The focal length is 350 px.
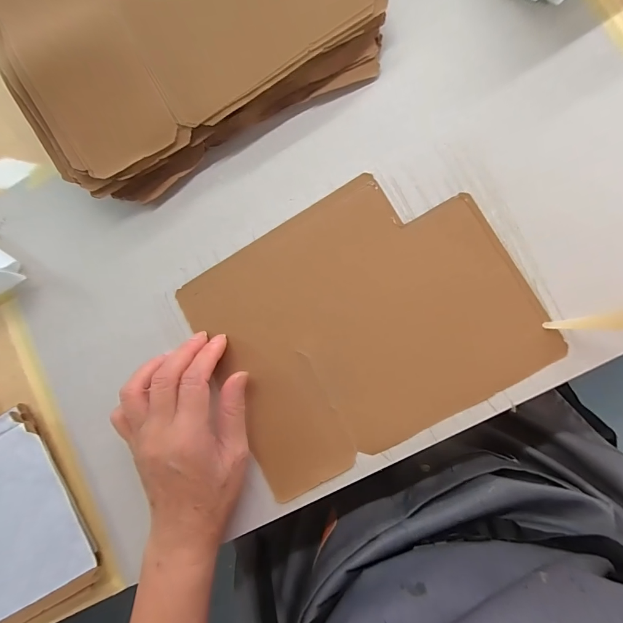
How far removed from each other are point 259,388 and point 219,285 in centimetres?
9.3

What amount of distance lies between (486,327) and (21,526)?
408 mm

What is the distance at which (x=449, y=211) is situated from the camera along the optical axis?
0.271 metres

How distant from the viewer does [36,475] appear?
0.283 metres

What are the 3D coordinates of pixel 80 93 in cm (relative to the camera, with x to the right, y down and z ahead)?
(-17.3, -16.3, 26.1)

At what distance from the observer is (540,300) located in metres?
0.261

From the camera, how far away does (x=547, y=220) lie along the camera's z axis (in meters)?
0.262

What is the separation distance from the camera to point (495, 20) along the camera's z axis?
0.892ft

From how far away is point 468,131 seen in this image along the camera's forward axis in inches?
10.83

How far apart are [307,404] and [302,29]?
11.58 inches

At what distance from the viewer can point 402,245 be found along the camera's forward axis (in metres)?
0.277

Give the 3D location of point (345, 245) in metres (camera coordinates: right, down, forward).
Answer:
(0.028, -0.054, 0.283)

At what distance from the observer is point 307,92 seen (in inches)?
11.23

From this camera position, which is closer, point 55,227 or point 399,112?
point 399,112

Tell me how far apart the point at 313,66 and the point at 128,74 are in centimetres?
14.2

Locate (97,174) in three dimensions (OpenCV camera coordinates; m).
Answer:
(-0.169, -0.108, 0.275)

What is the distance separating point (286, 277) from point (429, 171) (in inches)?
5.54

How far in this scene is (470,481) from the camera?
0.967 feet

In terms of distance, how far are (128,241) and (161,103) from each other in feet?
0.383

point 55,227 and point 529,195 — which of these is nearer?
point 529,195
